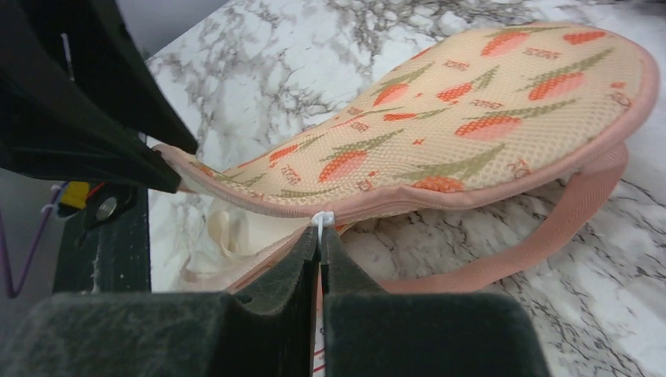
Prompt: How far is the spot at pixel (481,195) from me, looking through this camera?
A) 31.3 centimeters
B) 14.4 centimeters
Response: B

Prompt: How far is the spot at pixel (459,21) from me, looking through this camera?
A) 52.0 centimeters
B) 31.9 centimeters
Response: B

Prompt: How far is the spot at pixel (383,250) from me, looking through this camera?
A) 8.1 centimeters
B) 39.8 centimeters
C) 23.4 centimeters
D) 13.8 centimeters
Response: C

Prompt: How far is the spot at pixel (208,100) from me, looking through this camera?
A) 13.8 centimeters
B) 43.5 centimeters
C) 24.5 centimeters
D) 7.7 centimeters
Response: B

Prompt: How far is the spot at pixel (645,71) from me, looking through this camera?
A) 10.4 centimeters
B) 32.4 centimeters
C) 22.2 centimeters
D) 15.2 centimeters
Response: D

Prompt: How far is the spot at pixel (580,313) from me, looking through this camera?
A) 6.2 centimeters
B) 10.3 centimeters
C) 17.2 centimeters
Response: C

